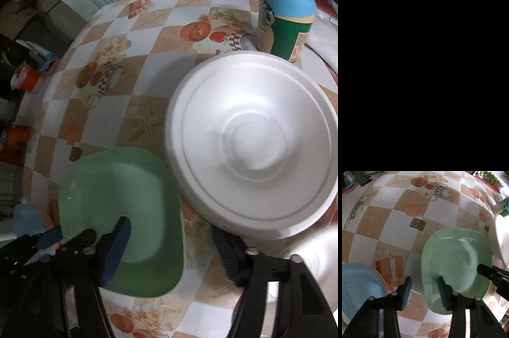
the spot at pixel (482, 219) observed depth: 0.151 m.
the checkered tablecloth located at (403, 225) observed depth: 0.127 m.
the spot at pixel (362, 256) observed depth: 0.113 m.
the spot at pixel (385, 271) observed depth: 0.119 m.
